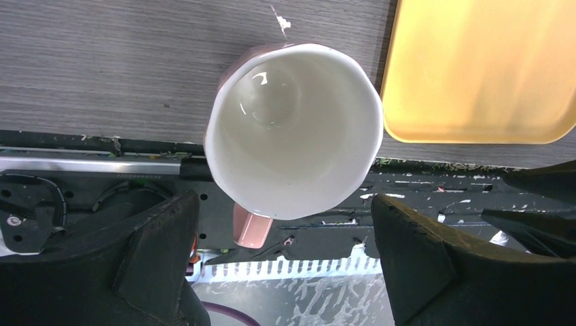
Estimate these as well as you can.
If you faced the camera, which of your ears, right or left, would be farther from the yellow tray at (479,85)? right
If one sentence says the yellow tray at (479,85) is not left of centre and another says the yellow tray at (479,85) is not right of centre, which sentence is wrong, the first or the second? the second
